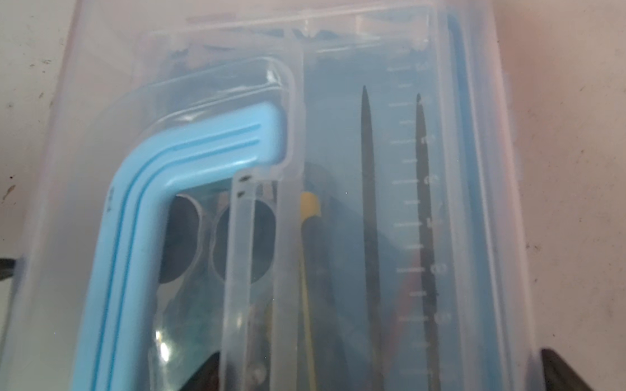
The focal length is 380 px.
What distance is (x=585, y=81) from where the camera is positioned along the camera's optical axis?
0.198 m

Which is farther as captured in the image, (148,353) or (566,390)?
(148,353)

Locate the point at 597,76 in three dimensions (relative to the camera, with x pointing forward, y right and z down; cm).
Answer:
(19.7, 17.2, -6.7)

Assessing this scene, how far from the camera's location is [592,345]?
0.175 metres

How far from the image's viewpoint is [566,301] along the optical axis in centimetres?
18.2

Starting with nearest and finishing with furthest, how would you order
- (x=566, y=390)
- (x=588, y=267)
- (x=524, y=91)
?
(x=566, y=390) < (x=588, y=267) < (x=524, y=91)

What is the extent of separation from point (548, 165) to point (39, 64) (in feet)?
1.210

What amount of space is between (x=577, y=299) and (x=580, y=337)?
17mm

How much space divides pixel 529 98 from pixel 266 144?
179mm

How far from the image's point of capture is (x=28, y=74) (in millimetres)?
318

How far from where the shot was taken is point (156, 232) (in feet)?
0.382

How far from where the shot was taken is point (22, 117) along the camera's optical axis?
31.0 cm

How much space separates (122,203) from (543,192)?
0.198 m

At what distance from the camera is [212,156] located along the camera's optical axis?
112mm

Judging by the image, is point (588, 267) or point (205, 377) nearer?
point (205, 377)

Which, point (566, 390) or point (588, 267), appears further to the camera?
point (588, 267)

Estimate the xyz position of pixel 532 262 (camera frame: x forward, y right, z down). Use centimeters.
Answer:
(19.0, 11.9, 3.4)

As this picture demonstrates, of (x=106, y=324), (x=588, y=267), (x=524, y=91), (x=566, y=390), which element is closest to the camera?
(x=566, y=390)

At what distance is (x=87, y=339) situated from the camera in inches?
4.35

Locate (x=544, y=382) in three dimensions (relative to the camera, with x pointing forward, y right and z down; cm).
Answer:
(8.2, 5.4, 4.0)

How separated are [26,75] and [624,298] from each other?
0.422m

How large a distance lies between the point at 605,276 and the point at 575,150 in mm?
66

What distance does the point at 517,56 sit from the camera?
213 mm
